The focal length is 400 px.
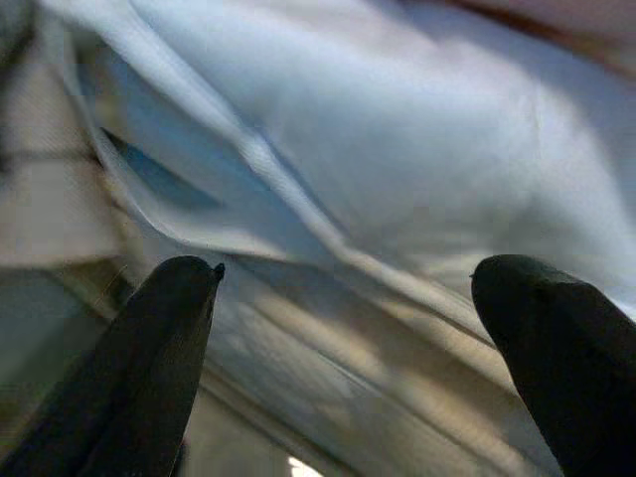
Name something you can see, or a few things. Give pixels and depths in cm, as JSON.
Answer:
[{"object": "rumpled pale blue sheet", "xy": [378, 130], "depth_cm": 9.7}]

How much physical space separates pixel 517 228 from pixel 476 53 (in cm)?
4.5

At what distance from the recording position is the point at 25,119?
164mm

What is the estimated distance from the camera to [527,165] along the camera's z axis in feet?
0.32

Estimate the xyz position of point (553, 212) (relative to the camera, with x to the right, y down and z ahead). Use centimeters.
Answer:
(5.9, -0.6, 10.1)

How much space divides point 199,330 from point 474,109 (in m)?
0.08

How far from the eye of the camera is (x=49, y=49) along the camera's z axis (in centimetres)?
14.6

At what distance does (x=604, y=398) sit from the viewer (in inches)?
2.46

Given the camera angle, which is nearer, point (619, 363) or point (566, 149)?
point (619, 363)

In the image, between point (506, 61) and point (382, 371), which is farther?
point (382, 371)

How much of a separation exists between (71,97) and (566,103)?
17.0cm

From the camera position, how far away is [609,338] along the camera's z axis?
0.211 feet

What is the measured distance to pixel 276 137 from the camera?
0.363 feet

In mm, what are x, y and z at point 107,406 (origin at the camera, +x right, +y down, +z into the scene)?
(-28, 23, 55)

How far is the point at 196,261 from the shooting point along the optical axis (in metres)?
0.09

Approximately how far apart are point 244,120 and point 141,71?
3.1 cm

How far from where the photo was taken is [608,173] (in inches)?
3.90
